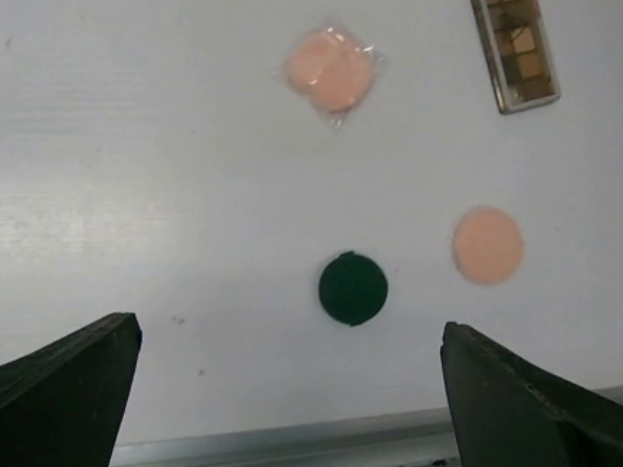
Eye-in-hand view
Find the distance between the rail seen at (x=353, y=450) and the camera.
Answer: 419 mm
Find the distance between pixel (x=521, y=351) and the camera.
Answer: 453 mm
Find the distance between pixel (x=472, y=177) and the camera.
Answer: 448 mm
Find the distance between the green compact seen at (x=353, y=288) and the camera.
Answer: 414 mm
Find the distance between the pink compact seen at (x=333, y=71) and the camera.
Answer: 412 mm
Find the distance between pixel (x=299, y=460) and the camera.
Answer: 409 mm
